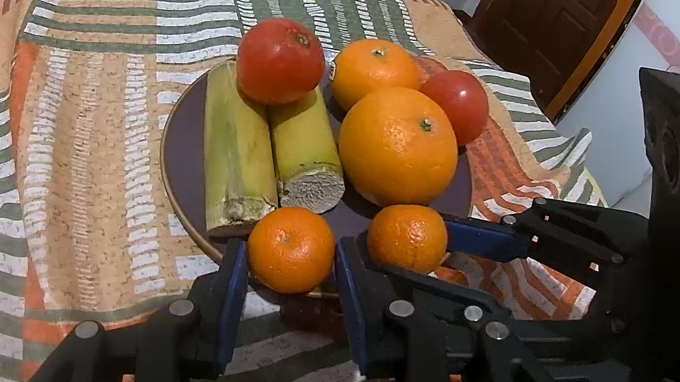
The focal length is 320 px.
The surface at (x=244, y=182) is 3.5cm above the bed.
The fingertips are 2.7cm off the bed.
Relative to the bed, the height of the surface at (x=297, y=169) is 2.5cm.
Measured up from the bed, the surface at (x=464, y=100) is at 4.8cm.
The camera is 15.3cm above the bed.
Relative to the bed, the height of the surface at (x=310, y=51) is 5.9cm.
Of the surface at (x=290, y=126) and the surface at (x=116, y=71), the surface at (x=116, y=71) is lower.
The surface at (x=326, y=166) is 2.7cm above the bed.
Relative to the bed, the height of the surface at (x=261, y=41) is 6.3cm.
